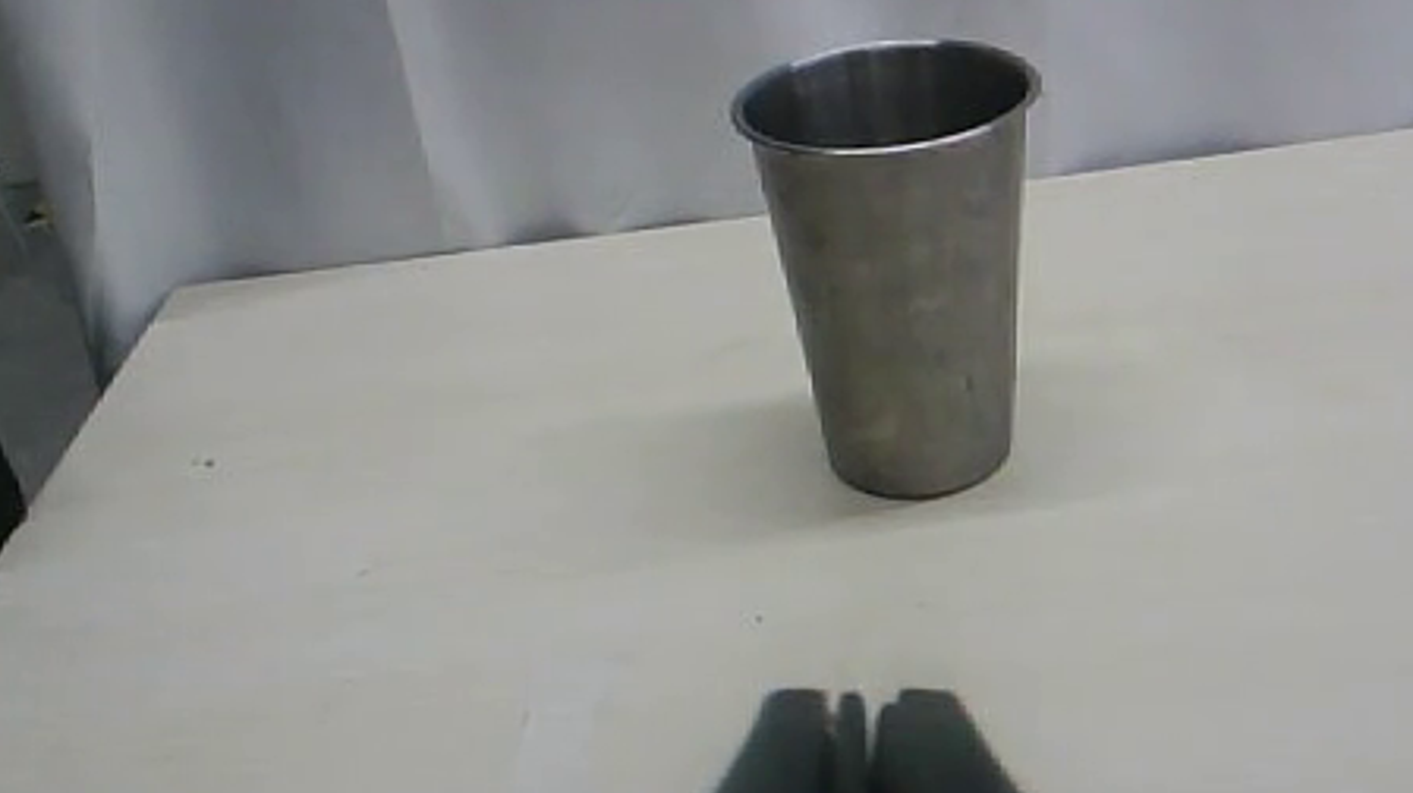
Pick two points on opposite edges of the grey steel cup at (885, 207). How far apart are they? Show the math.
Physical size ≈ 13.9 cm
Edge pixels: (885, 45), (885, 495)
Apparent size = 495 - 45 = 450 px
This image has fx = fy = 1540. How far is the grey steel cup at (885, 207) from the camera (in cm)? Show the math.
Distance from the camera = focal length * physical size / apparent size = 1540 * 13.9 / 450 = 47.6 cm
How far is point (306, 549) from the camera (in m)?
0.495
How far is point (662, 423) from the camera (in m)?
0.537
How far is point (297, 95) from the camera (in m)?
0.634
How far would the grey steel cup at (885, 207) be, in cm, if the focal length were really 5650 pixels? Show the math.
Distance from the camera = focal length * physical size / apparent size = 5650 * 13.9 / 450 = 174.5 cm
